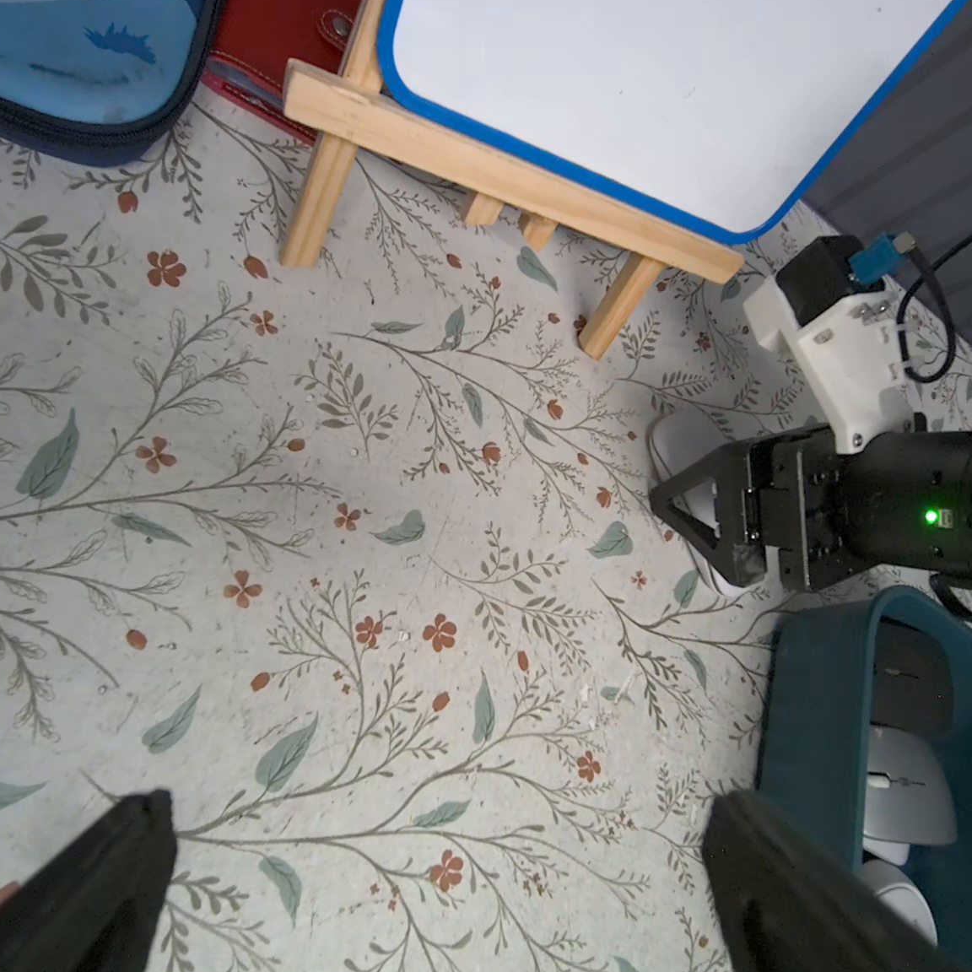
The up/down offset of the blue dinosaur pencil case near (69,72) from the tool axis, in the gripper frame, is 12.6 cm up.
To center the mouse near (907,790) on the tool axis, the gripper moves 26.1 cm right and 18.5 cm down.
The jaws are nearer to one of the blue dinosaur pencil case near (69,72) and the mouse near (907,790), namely the blue dinosaur pencil case.
